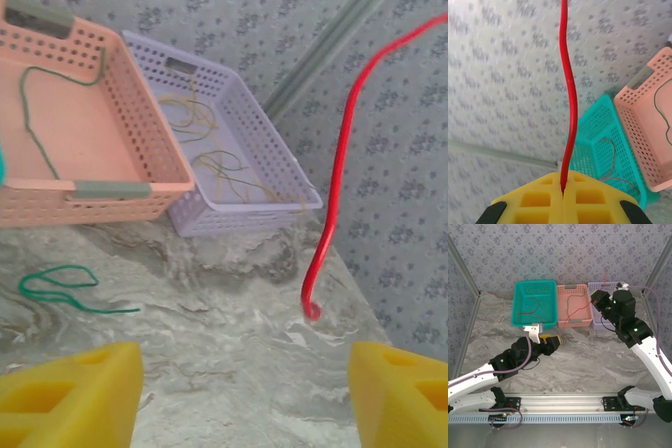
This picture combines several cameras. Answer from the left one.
Going straight from the marble table at (216, 317) to the surface at (158, 208) covers 15.0 cm.
The marble table at (216, 317) has a depth from the camera of 44.1 cm.
The distance between the lens and the surface at (263, 353) is 44.9 cm.
Between the surface at (143, 364) and the surface at (158, 208), the greater distance from the camera belongs to the surface at (158, 208).
